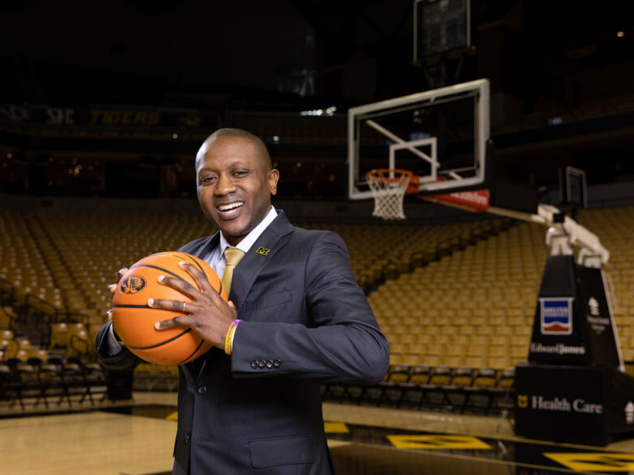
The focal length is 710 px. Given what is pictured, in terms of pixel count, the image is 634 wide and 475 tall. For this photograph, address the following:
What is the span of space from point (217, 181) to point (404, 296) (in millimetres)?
13411

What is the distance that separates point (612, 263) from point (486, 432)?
598 centimetres

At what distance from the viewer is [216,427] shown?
1.66 metres

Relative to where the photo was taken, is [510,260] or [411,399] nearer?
[411,399]

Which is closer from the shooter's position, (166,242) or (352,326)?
(352,326)

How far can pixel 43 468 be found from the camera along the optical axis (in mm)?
6411

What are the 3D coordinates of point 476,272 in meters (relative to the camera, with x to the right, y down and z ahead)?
(3.41, 0.75, 15.02)

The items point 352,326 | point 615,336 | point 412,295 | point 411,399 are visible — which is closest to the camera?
point 352,326

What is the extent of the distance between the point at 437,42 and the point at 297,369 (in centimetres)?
905

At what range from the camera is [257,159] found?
180 cm

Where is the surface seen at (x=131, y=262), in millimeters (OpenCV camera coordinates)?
(-4301, 571, 16553)

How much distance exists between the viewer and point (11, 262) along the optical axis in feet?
52.6

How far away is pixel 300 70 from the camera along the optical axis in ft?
80.8

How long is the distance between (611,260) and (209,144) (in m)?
13.2

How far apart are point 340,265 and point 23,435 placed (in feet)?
26.1

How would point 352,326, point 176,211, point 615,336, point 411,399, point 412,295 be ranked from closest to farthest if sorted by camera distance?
1. point 352,326
2. point 615,336
3. point 411,399
4. point 412,295
5. point 176,211

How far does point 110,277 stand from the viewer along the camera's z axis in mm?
16063

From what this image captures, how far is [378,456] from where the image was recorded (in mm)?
7075

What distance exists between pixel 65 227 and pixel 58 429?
11.5 metres

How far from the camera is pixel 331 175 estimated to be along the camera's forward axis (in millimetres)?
24390

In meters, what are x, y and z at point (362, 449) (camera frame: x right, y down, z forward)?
(0.48, 2.26, 7.51)

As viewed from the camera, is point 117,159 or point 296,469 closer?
point 296,469

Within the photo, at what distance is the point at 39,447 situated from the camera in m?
7.59
